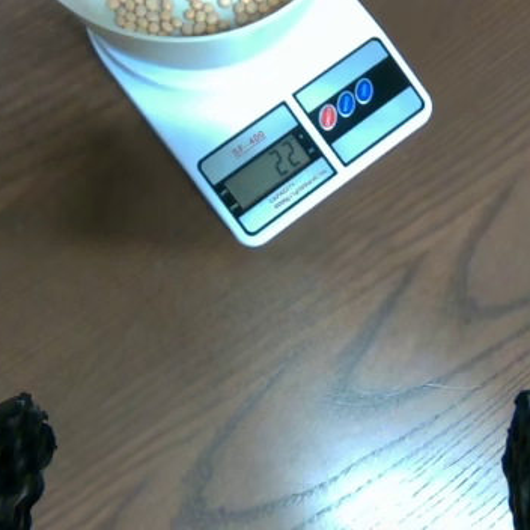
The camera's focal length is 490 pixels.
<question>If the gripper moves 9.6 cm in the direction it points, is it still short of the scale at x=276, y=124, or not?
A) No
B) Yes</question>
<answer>B) Yes</answer>
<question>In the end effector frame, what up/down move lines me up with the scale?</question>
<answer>up 1.5 cm</answer>
